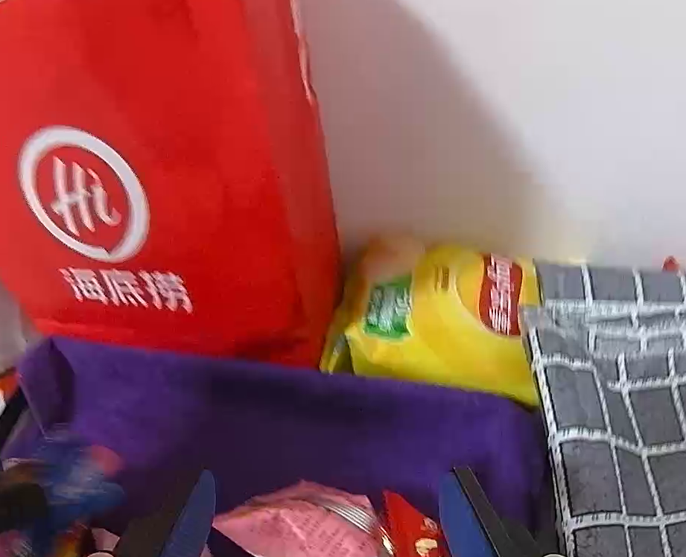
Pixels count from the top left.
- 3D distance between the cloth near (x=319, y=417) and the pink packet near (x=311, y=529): 0.10 m
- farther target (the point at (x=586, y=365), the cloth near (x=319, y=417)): the cloth near (x=319, y=417)
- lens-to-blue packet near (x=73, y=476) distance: 0.18 m
